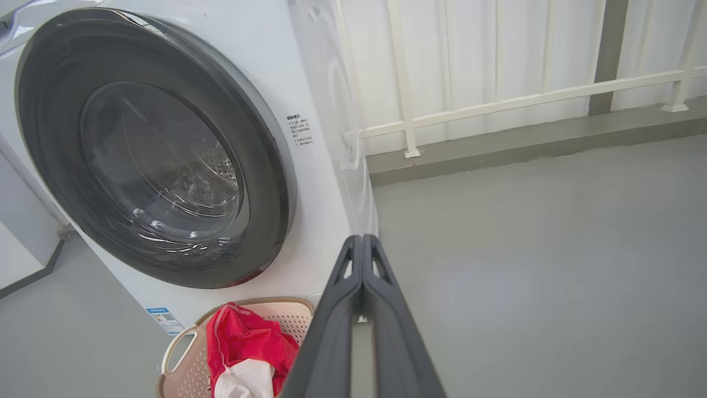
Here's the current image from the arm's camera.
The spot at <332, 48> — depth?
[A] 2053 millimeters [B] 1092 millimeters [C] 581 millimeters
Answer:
[C]
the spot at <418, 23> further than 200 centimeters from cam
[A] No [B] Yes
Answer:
[A]
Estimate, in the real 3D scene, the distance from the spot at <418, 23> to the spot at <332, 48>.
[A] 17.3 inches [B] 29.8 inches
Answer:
[B]
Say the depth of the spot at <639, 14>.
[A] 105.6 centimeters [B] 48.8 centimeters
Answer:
[A]
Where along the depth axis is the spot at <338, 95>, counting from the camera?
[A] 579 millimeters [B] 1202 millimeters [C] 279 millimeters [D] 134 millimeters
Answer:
[A]
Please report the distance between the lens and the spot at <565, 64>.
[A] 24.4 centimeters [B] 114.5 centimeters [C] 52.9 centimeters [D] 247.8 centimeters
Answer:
[B]
